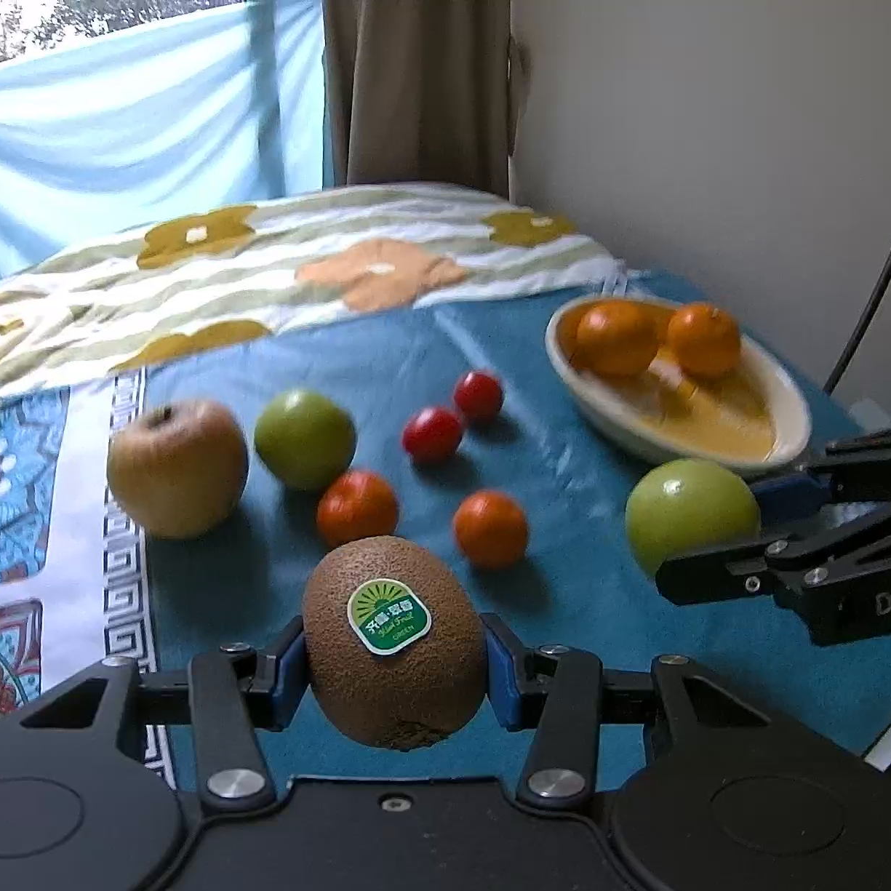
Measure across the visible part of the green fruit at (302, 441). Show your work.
Actual size: about 4.7 cm
Edges: (275, 475), (334, 403)
Size in the image = sqrt((334 - 275)^2 + (475 - 403)^2) = 93 px
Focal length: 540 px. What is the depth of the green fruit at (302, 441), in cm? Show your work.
Depth = focal length * actual size / size in the image = 540 * 4.7 / 93 = 27.3 cm
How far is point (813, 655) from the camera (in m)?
0.21
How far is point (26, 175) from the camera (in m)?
1.03
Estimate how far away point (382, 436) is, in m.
0.33
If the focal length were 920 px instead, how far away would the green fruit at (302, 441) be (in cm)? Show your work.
Depth = focal length * actual size / size in the image = 920 * 4.7 / 93 = 46.5 cm
